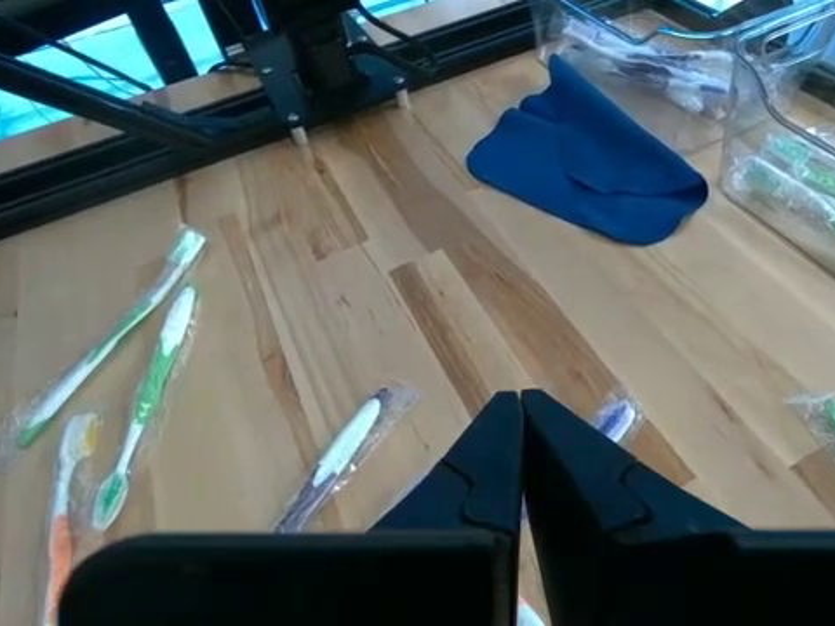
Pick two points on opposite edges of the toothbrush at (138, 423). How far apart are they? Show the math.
Real size ≈ 17.3 cm
Opposite edges: (97, 530), (193, 287)
Size in pixels = √((193 - 97)² + (530 - 287)²) = 261 px
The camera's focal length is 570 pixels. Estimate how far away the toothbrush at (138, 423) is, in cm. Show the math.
Depth = focal length × real size / size in pixels = 570 × 17.3 / 261 = 37.8 cm
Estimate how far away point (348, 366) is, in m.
0.362
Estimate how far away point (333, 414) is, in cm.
34.0
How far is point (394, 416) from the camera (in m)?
0.335
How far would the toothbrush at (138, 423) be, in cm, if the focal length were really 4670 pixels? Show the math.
Depth = focal length × real size / size in pixels = 4670 × 17.3 / 261 = 309.5 cm
